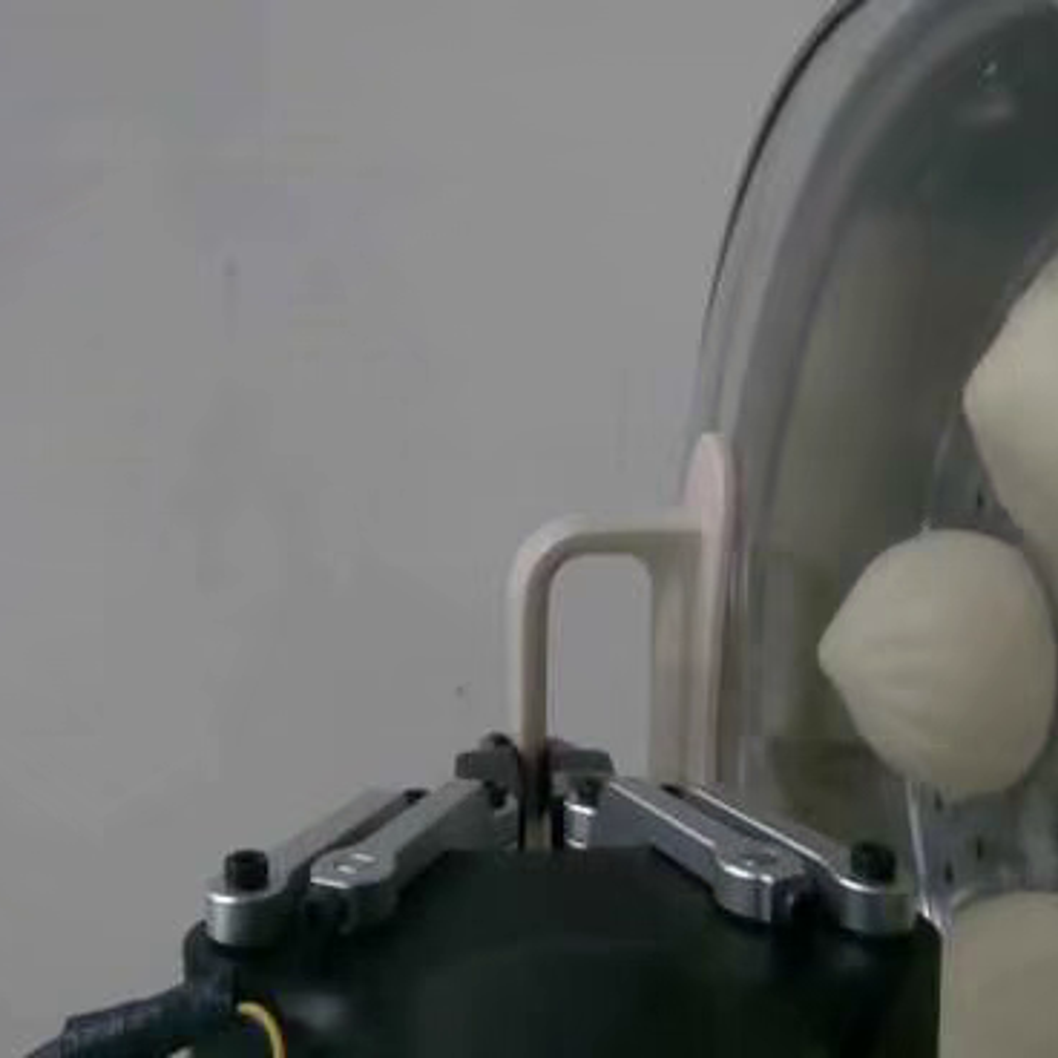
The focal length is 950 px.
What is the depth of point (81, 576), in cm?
53.2
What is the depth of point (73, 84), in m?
0.508
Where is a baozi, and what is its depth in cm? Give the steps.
Position in the image: (935, 651)
Edge pixels: (888, 549), (1017, 780)
Size in pixels = √((1017 - 888)² + (780 - 549)²) = 265 px
Physical size ≈ 7.4 cm
Distance = focal length · physical size / size in pixels = 950 · 7.4 / 265 = 26.5 cm
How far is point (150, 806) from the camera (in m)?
0.544
